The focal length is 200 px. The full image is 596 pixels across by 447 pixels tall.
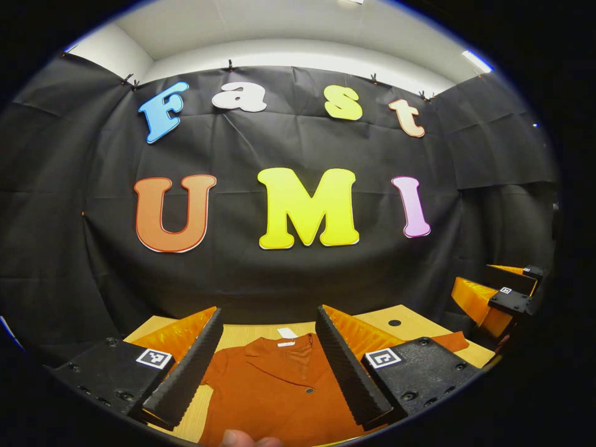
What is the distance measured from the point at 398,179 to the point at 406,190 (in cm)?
6.1

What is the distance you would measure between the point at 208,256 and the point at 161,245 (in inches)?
7.13

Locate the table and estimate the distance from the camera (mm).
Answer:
(250, 336), 573 mm

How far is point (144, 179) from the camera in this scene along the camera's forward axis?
0.551m

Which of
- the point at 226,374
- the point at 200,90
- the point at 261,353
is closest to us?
the point at 226,374

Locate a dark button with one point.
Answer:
(310,390)

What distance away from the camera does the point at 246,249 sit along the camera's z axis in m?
0.611

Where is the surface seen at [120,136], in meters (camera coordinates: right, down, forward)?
(-0.744, -0.439, 0.510)

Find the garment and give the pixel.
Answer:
(275, 392)

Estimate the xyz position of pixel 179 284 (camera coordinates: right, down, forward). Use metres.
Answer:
(-0.401, 0.239, 0.566)

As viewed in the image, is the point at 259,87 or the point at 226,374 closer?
the point at 226,374

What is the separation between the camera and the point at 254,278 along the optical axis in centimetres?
61.5

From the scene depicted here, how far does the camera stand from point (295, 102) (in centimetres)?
68.5

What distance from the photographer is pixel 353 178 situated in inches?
27.11

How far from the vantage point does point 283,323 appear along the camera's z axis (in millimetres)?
661

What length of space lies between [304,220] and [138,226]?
0.593 meters

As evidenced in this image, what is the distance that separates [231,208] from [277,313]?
447 millimetres

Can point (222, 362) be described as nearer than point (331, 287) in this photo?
Yes

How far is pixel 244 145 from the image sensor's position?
0.633 metres

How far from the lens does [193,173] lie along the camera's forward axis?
1.949ft
